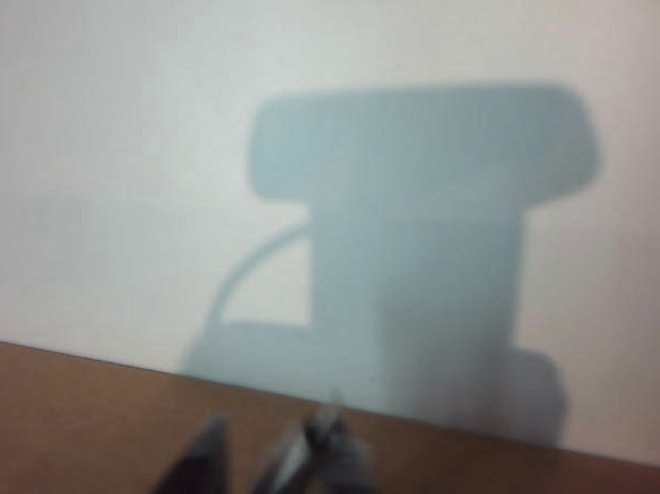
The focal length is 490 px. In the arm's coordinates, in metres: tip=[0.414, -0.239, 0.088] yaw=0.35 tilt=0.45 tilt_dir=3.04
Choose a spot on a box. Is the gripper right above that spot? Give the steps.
Box: at (77, 418)
Going straight down, the gripper lands at: (368, 317)
Error right in the picture ~ -0.079 m
Error up in the picture ~ -0.036 m
Picture right, in the arm's axes = (cos(yaw), sin(yaw)) = (cos(0.35), sin(0.35)) = (0.939, 0.343)
Picture up, in the arm's axes = (-sin(yaw), cos(yaw)) = (-0.343, 0.939)
Move = error right * picture right + error up * picture up = -0.079 * (0.939, 0.343) + (-0.036) * (-0.343, 0.939) = (-0.062, -0.061) m
Target = tip + move = (0.414, -0.239) + (-0.062, -0.061) = (0.352, -0.300) m
Distance to move = sqrt((-0.062)**2 + (-0.061)**2) = 0.087 m
Lined up (within 0.02 m)? 0.087 >= 0.02, so no
